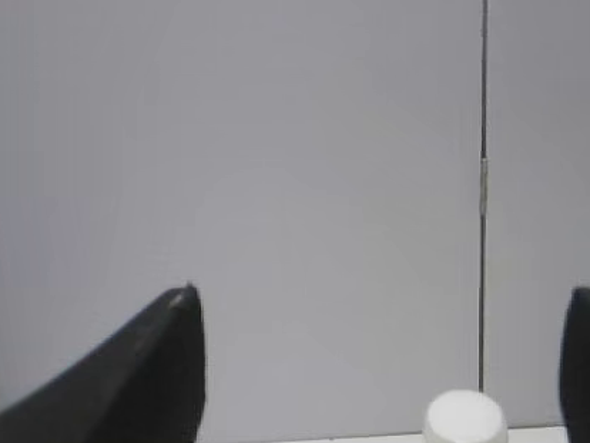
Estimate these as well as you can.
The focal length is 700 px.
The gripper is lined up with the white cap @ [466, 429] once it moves 4.0 centimetres to the right and 14.6 centimetres down.
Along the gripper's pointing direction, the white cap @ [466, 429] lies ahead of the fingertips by 14.3 centimetres.
